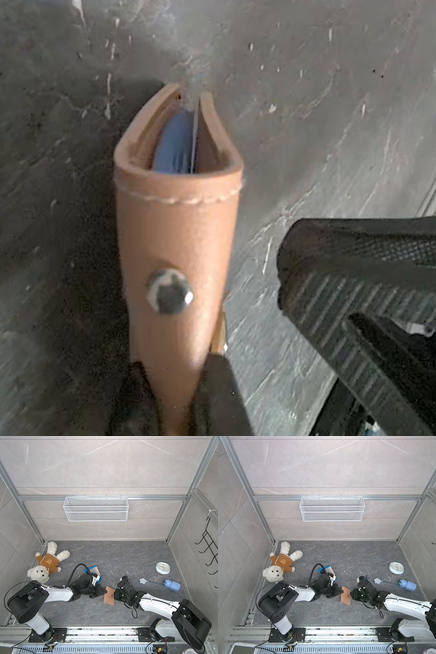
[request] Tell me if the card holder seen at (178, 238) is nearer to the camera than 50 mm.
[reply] nope
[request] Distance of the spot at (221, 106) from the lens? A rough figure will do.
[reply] about 175 mm
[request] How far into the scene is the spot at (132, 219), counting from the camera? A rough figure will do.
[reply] about 84 mm
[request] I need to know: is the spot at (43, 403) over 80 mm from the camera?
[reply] yep
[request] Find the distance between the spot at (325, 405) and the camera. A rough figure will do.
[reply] about 370 mm
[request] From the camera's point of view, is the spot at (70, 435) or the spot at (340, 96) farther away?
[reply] the spot at (340, 96)
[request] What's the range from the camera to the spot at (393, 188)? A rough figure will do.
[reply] about 427 mm
